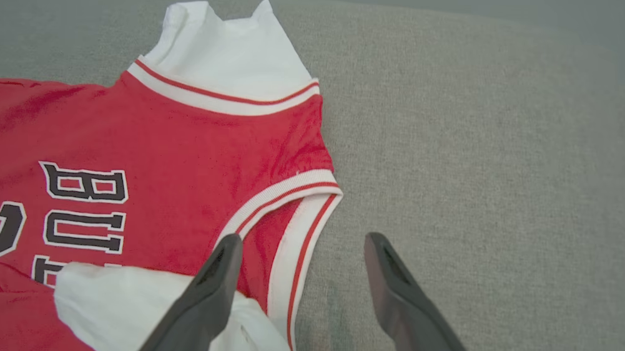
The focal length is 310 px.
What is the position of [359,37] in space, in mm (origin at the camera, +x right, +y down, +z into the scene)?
(42, -125, 288)

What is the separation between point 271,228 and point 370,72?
158 mm

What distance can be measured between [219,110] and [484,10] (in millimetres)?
601

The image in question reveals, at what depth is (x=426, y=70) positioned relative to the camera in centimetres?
27.1

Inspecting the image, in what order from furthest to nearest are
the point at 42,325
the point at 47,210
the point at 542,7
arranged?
the point at 542,7 > the point at 47,210 > the point at 42,325

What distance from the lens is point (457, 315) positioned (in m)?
0.185

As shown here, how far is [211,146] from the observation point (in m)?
0.221

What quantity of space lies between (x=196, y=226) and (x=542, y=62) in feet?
1.078

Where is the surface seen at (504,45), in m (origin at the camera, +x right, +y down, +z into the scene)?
(0.178, -0.120, 0.296)

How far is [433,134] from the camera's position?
240 millimetres

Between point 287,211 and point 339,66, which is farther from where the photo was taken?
point 339,66

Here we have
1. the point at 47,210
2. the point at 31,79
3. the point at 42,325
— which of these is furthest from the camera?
the point at 31,79

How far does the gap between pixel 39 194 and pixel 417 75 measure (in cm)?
30.1

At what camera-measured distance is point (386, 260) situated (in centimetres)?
9.0

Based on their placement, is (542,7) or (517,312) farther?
(542,7)

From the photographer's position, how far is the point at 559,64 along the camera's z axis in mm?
289

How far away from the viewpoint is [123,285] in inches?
6.03

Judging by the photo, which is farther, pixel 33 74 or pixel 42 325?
pixel 33 74

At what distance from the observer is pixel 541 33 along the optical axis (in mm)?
311

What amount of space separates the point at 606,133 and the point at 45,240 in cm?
42.8

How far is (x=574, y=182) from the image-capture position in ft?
0.763

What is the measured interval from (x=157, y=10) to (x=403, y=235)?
304 millimetres

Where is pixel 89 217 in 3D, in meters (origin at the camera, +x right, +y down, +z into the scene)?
(-0.147, 0.028, 0.193)
